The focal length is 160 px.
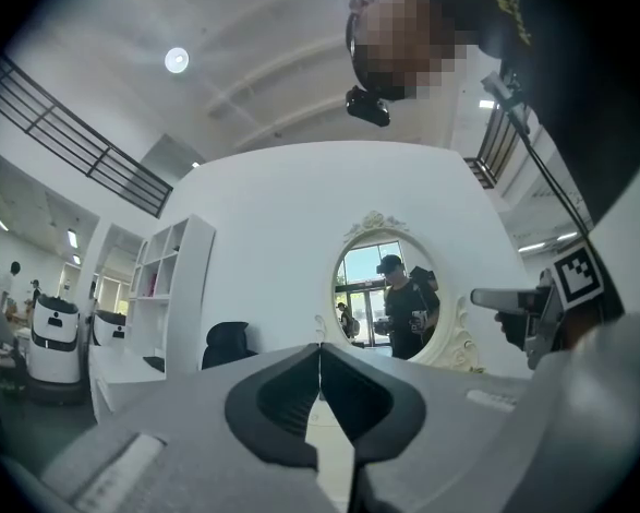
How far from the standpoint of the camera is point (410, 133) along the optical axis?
3.873 m

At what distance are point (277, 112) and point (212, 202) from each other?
13.184ft

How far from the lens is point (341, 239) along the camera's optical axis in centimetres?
79.2

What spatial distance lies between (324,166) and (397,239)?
73.9cm

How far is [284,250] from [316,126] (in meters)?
4.906

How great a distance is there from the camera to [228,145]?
13.940ft

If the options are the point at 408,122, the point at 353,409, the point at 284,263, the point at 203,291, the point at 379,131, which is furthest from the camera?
the point at 379,131

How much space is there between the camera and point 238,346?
66.6 cm

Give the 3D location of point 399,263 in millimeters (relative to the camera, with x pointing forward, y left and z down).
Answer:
(693, -357, 30)

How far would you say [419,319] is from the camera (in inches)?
22.83

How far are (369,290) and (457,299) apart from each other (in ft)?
1.203

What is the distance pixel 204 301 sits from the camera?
102.5 cm

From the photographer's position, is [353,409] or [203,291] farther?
[203,291]

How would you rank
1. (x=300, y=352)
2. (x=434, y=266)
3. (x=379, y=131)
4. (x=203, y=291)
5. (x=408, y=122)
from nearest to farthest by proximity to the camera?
(x=300, y=352), (x=434, y=266), (x=203, y=291), (x=408, y=122), (x=379, y=131)

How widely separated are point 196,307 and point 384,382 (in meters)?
1.320

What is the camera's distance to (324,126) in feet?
13.390

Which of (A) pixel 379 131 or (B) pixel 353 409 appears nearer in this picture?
(B) pixel 353 409

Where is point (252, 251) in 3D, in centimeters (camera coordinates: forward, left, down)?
(100.6, 43.0, -3.3)

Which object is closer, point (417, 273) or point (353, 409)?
point (353, 409)

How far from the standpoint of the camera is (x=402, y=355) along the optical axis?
548 mm

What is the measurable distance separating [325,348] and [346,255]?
0.712m

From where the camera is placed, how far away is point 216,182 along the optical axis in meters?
1.669

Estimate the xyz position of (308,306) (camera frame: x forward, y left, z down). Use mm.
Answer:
(742, 56, 231)
